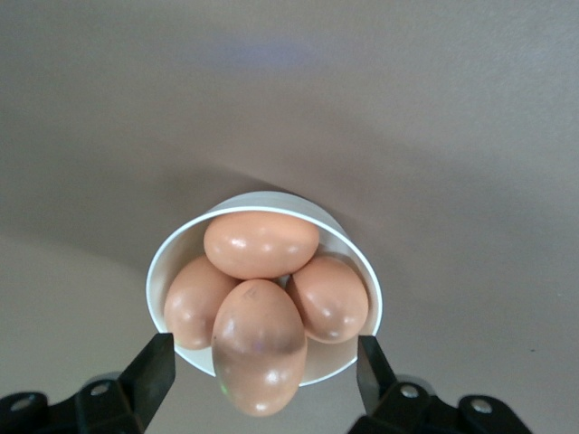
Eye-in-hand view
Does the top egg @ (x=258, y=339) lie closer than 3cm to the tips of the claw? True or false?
true
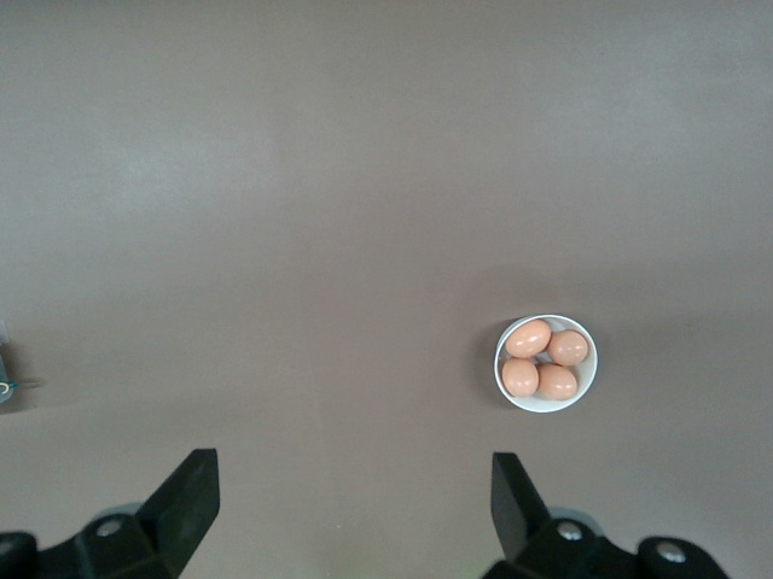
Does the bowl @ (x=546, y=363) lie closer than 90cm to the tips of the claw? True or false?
true
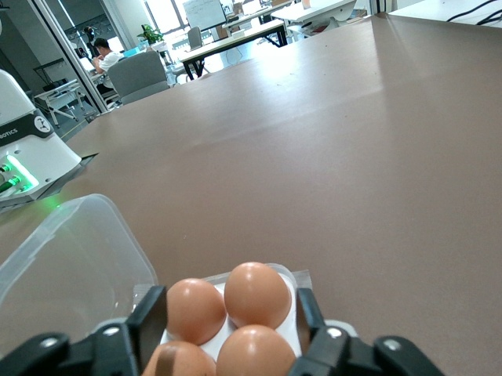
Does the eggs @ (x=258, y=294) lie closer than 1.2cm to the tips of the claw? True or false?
false
